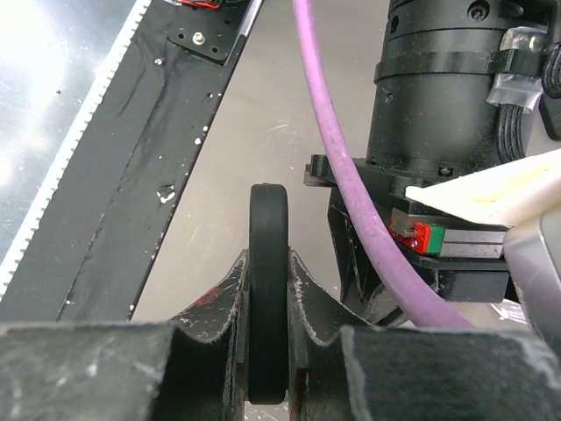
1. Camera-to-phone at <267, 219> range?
10.4 centimeters
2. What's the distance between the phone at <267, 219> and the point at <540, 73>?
9.5 centimeters
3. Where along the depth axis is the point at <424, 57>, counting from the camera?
10.9 centimeters
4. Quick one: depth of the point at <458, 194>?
8.2 centimeters
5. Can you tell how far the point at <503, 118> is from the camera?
10.6 centimeters
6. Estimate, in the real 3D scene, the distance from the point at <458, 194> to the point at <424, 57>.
5.3 centimeters
